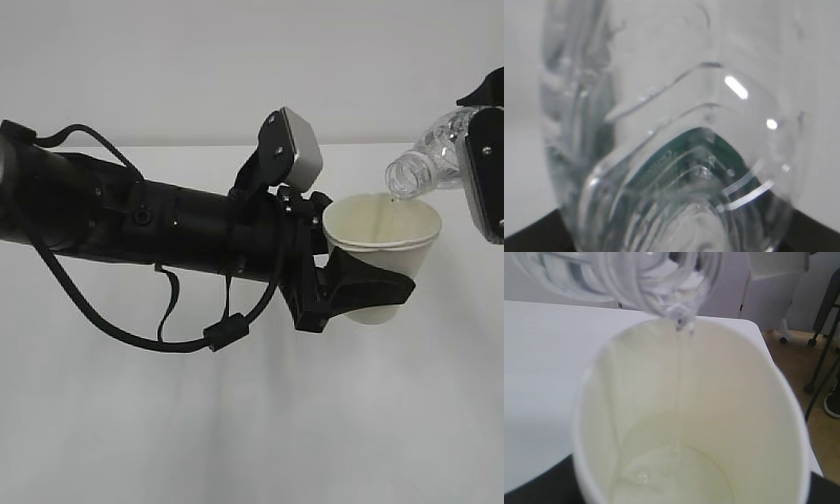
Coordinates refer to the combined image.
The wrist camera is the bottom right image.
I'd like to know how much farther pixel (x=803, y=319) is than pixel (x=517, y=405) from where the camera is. 153 cm
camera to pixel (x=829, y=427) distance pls 133 cm
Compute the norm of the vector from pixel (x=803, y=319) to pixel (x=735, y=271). 69 cm
